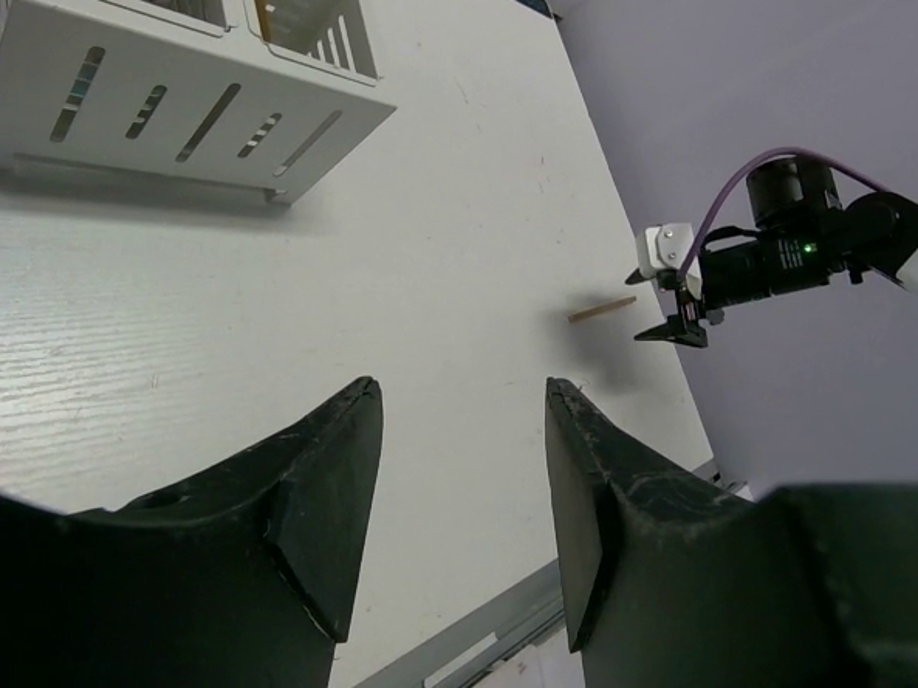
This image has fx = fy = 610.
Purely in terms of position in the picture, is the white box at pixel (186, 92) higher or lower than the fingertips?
The white box at pixel (186, 92) is higher in the picture.

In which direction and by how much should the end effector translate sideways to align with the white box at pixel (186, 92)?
The lateral move that lines the hand up with the white box at pixel (186, 92) is 5.8 inches left.

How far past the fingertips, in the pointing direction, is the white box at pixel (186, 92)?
In the gripper's forward direction, the gap from the tips to the white box at pixel (186, 92) measures 7.9 inches.

